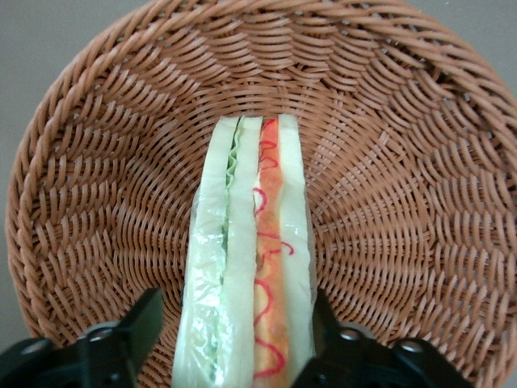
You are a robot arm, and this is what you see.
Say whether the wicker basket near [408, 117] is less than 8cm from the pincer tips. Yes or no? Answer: No
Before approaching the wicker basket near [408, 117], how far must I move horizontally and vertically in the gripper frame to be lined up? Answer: Right by 9.9cm, up by 9.5cm
